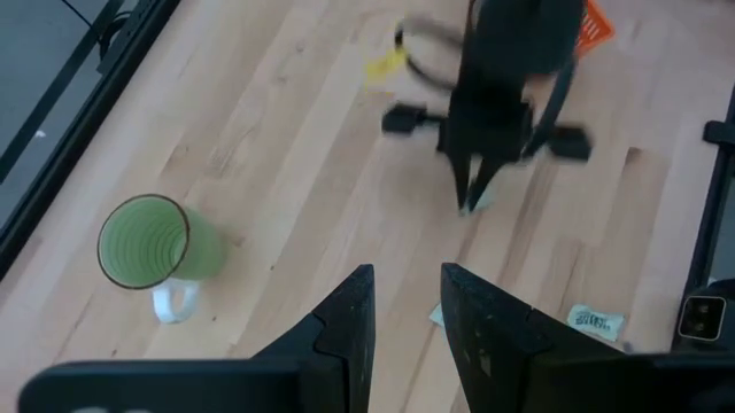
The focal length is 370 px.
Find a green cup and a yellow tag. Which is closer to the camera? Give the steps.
Green cup: at (159, 244), depth ≈ 39.8 cm
Yellow tag: at (388, 63), depth ≈ 48.7 cm
Comparison: 39.8 < 48.7
Closer: green cup
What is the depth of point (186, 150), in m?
0.473
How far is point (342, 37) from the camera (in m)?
0.503
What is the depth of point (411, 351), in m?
0.394
